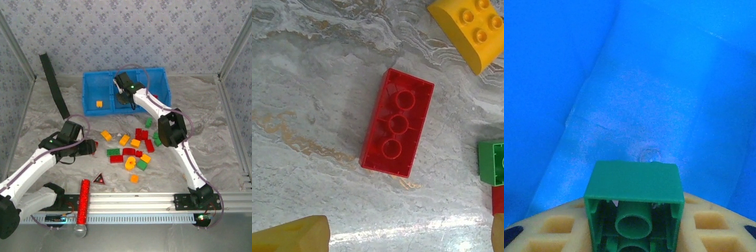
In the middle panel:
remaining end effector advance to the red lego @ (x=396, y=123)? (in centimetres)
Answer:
8 centimetres
